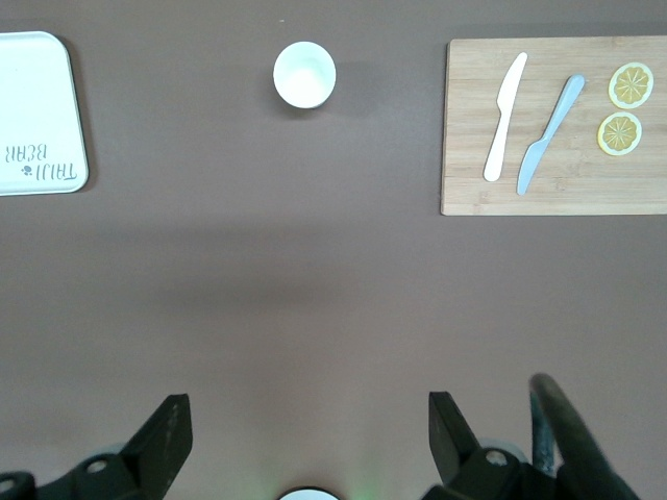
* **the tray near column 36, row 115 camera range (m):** 0.582
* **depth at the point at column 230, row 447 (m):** 0.683
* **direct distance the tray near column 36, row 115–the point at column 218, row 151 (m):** 0.269
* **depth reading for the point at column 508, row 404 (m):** 0.656
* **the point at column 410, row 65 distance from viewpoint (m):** 0.560
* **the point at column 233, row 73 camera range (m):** 0.568
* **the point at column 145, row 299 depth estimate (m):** 0.636
